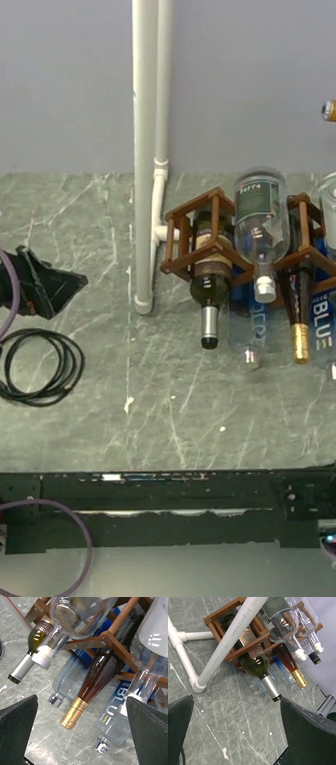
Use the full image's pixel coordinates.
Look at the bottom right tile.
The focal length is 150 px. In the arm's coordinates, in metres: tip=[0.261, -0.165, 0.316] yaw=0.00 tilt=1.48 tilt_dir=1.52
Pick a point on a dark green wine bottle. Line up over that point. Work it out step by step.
Dark green wine bottle: pixel (259, 665)
Going straight down, the gripper lands at: (184, 747)
Gap right in the image ≈ 0.120 m
Gap up in the image ≈ 0.184 m
Image right, in the arm's axes = (cos(yaw), sin(yaw)) = (cos(0.00), sin(0.00)) = (1.000, 0.000)
Image up, in the arm's axes = (-sin(yaw), cos(yaw)) = (0.000, 1.000)
Move = gap right · image right + gap up · image up = 0.120 · (1.000, 0.000) + 0.184 · (0.000, 1.000) = (0.120, 0.184) m
Target = tip + move = (0.261, -0.165) + (0.120, 0.184) = (0.381, 0.019) m
Distance to move = √(0.120² + 0.184²) = 0.220 m
Already lined up (within 0.02 m)? 0.220 ≥ 0.02, so no
